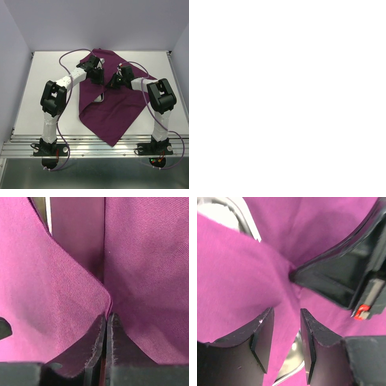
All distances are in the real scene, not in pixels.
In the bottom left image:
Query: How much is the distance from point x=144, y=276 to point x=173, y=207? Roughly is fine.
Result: Around 4 cm.
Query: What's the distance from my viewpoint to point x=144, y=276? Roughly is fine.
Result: Around 15 cm.
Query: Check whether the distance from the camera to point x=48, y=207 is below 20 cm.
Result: Yep.
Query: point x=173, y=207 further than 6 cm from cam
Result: Yep.
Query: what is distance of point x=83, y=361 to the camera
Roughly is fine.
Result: Around 8 cm.
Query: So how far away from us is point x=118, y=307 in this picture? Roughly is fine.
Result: Around 17 cm.
